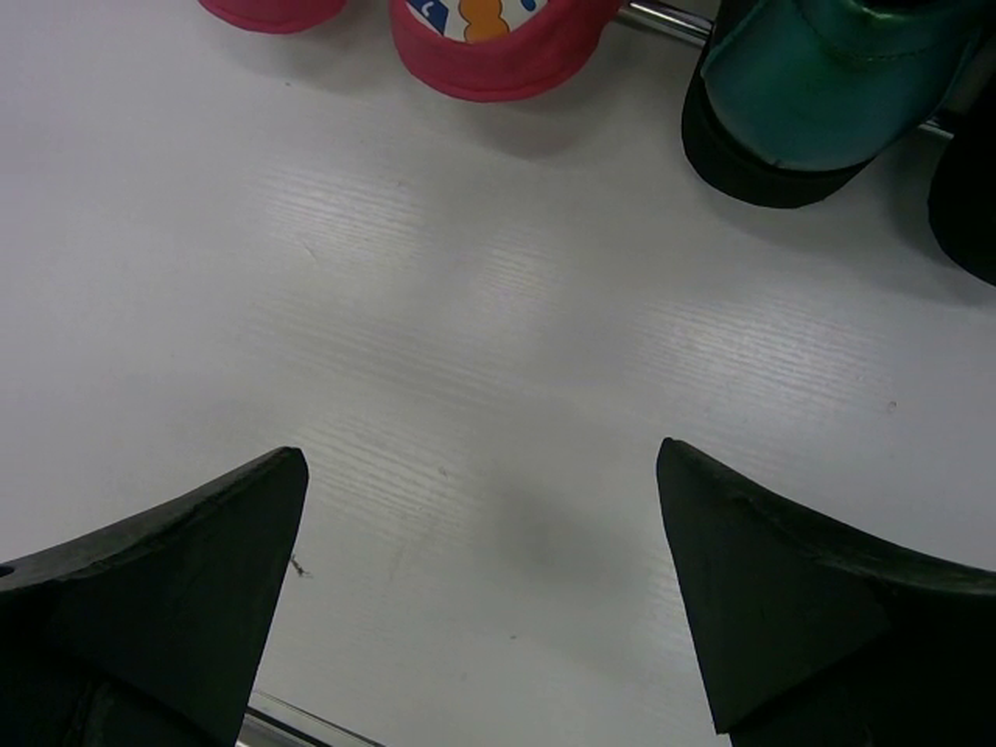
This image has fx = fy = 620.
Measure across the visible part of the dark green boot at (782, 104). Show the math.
Physical span ≈ 8.3 cm
Edges: (685, 104), (940, 104)
Apparent span = 940 - 685 = 255 px
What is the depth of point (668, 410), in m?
0.284
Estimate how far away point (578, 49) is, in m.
0.235
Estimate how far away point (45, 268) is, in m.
0.332
